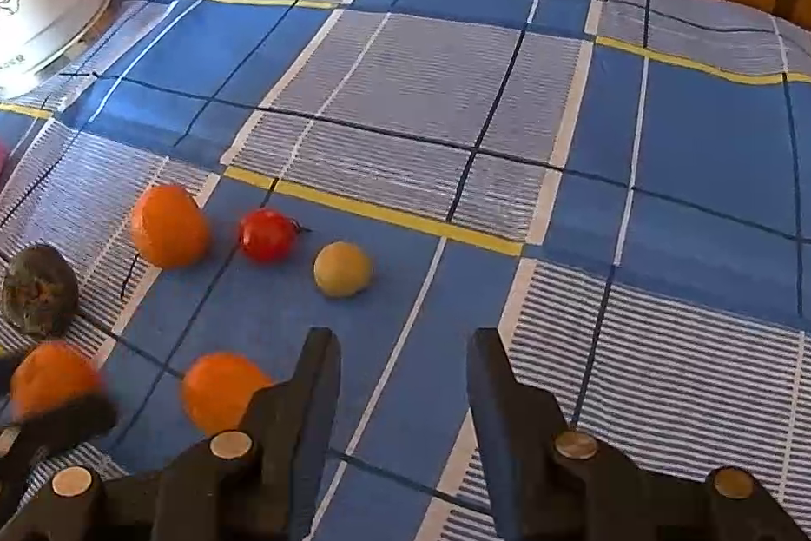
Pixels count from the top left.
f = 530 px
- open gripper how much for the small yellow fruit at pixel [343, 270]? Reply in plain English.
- I'd estimate 0.025 meters.
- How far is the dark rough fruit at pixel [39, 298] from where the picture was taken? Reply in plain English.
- 0.220 meters from the camera.
